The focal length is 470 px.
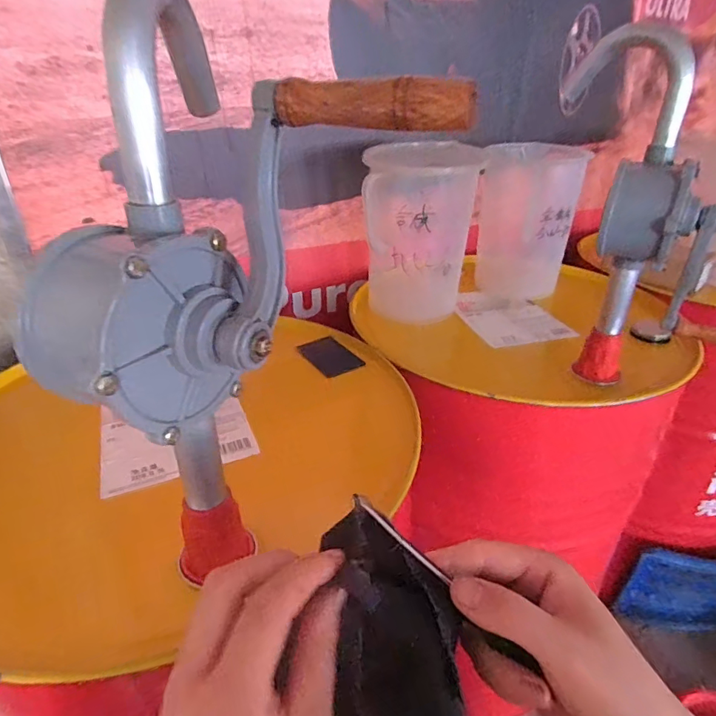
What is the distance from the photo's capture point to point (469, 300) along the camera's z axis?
90.5 cm

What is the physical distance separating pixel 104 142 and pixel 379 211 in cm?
42.4

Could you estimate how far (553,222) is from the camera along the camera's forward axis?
835 mm

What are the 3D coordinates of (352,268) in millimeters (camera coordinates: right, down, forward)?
(-11, -190, 988)

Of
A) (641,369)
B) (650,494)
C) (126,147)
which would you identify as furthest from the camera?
(650,494)

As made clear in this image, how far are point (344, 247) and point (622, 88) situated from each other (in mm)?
834

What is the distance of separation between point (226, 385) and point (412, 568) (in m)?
0.161

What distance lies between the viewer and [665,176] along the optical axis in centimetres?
51.6

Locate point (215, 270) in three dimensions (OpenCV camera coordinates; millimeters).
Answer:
(-84, -52, 275)

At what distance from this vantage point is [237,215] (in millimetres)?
824

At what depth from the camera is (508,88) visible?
101.5 centimetres

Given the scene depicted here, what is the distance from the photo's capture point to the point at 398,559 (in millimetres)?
241

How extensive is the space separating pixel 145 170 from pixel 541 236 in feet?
2.481

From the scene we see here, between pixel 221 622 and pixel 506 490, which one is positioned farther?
pixel 506 490

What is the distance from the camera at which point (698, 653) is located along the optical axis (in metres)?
1.172

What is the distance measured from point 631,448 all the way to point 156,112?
2.810 feet

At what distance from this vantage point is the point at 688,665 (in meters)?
1.194

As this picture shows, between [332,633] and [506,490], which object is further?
[506,490]

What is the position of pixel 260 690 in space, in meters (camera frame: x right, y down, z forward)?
(-0.038, 0.131, 0.184)

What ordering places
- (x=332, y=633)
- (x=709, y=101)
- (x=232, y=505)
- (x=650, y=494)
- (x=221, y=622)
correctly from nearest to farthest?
(x=221, y=622) → (x=332, y=633) → (x=232, y=505) → (x=650, y=494) → (x=709, y=101)

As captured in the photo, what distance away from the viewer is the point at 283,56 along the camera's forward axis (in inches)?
29.86

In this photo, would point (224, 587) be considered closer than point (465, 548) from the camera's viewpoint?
Yes

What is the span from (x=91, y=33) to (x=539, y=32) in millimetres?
868
